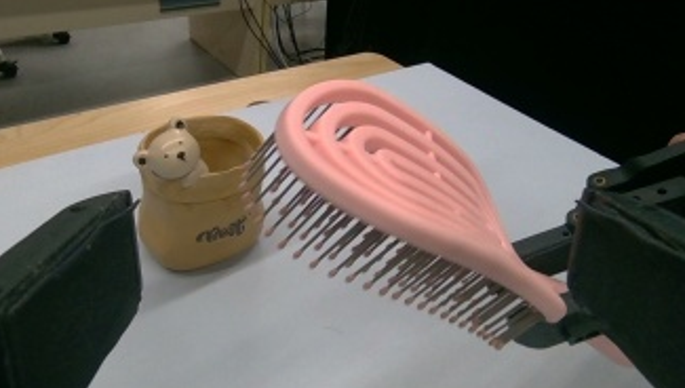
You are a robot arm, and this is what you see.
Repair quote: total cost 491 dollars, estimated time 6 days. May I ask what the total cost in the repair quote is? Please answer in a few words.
491 dollars.

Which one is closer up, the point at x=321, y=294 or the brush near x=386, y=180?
brush near x=386, y=180

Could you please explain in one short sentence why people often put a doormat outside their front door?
A doormat lets people wipe dirt and moisture off their shoes before going inside.

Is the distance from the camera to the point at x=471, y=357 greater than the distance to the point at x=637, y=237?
yes

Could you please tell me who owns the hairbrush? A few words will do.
Sorry, the photo can't show that.

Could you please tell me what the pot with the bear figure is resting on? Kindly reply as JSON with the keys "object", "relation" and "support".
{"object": "pot with bear figure", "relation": "on", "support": "white surface"}

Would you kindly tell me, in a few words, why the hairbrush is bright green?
It's actually pink, not green.

